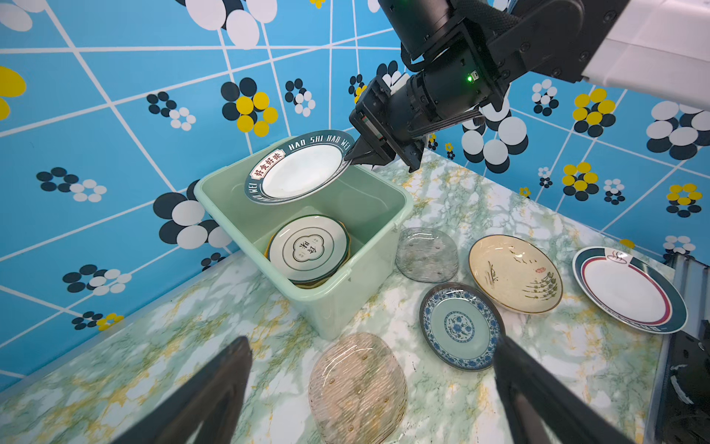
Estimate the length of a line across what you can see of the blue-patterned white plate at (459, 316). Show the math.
Physical span: about 14.6 cm
Edge pixels: (445, 361), (475, 289)
Apparent span = sqrt((475 - 445)^2 + (361 - 289)^2) = 78 px
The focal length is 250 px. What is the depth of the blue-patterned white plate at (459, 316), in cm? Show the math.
Depth = focal length * physical span / apparent span = 250 * 14.6 / 78 = 46.8 cm
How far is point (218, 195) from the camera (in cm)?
49.7
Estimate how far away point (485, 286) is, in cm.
51.4
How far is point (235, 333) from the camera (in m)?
0.464
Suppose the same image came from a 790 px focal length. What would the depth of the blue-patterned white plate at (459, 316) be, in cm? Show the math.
Depth = focal length * physical span / apparent span = 790 * 14.6 / 78 = 147.9 cm
